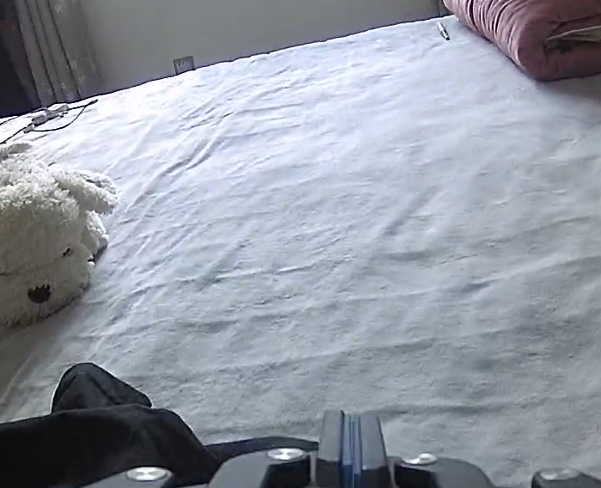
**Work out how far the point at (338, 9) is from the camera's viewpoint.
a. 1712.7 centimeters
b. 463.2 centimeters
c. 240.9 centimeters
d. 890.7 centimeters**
c. 240.9 centimeters

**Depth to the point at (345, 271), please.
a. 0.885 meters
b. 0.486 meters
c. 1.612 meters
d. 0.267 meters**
b. 0.486 meters

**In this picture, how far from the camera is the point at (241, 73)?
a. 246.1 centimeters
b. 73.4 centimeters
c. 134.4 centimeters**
c. 134.4 centimeters

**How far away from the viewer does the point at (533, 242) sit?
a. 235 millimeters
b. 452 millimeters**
b. 452 millimeters

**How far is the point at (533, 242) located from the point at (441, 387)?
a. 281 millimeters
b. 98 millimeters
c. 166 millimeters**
c. 166 millimeters

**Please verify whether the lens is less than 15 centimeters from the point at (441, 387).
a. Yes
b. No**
b. No

